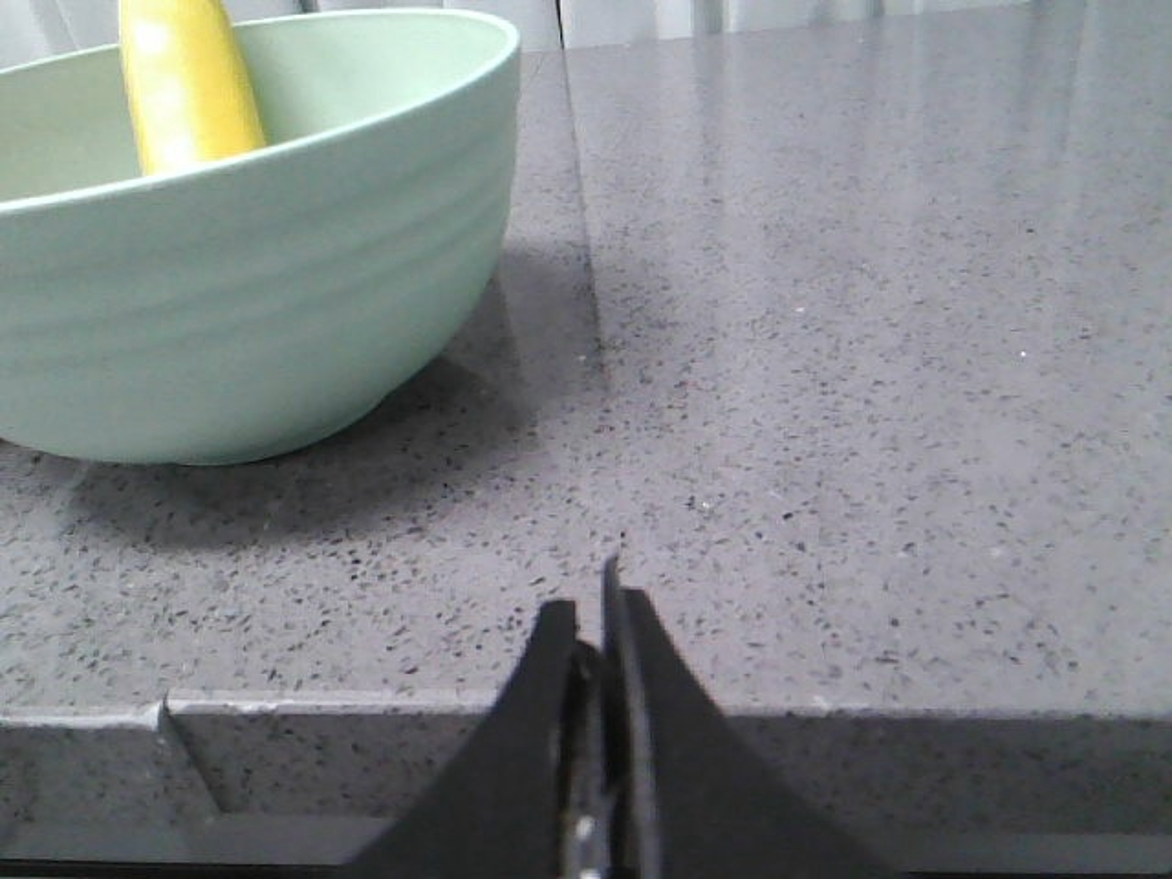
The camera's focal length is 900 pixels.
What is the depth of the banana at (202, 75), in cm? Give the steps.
Actual size ≈ 3.8 cm
Opposite edges: (127, 90), (245, 67)
Apparent size = √((245 - 127)² + (90 - 67)²) = 120 px
Depth = focal length × actual size / apparent size = 900 × 3.8 / 120 = 28.5 cm
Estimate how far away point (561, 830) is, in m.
0.067
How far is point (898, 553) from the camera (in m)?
0.204
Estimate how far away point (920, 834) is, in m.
0.183
